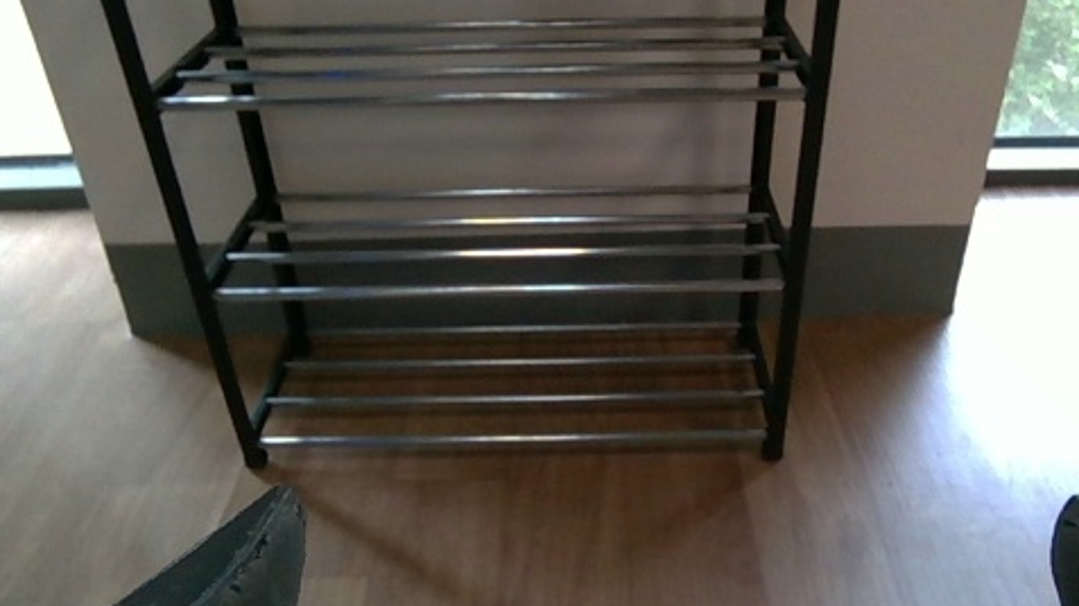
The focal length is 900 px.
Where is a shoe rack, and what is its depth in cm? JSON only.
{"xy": [548, 356], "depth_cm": 98.9}
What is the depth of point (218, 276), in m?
0.785
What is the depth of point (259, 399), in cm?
91.9
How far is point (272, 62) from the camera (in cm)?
81.5
